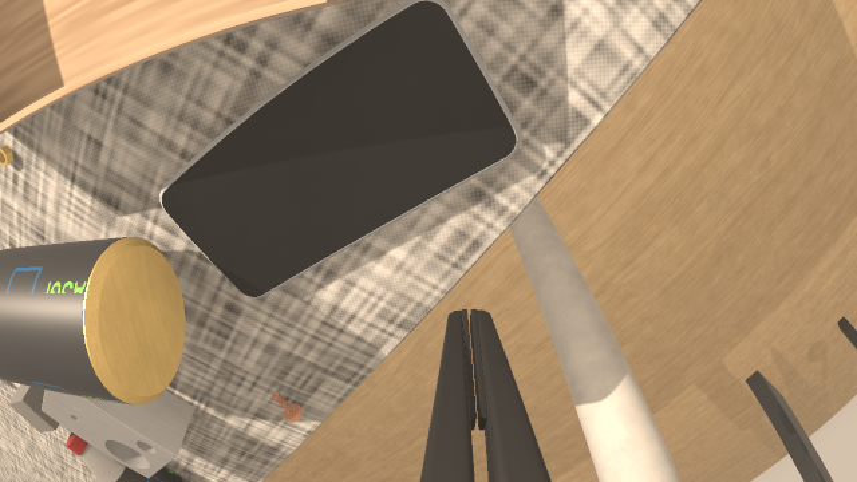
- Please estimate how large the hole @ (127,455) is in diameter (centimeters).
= 4
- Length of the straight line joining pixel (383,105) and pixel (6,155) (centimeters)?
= 20
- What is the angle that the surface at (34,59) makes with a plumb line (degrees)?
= 90
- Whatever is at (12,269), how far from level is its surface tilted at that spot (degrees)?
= 77
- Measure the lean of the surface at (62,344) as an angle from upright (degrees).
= 65
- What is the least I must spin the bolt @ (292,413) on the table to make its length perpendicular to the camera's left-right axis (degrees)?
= 18
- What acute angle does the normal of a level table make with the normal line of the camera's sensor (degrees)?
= 32
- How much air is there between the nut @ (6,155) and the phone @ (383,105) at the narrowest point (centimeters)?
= 11
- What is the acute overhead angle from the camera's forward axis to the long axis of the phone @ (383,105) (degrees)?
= 63
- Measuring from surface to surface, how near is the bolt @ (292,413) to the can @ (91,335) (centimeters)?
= 6
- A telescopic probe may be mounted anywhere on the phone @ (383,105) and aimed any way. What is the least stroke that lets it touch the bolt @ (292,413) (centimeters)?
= 7
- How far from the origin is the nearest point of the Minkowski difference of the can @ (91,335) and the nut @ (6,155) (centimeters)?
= 4
